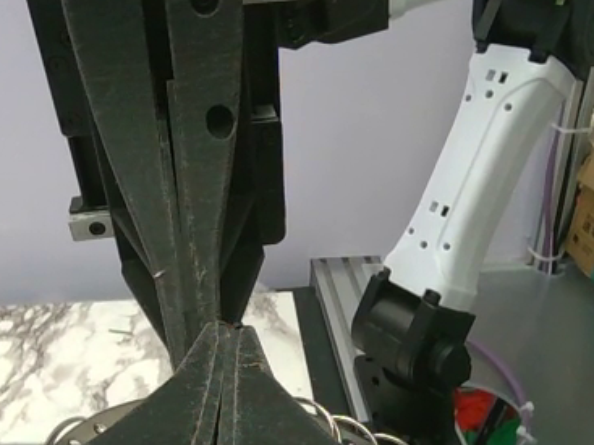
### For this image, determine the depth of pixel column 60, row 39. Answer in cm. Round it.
18 centimetres

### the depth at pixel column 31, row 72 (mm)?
684 millimetres

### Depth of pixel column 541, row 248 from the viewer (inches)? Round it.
33 inches

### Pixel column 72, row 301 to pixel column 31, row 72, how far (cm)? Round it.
30 centimetres

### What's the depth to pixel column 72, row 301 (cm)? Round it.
81 centimetres

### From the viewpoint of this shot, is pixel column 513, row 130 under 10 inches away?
no

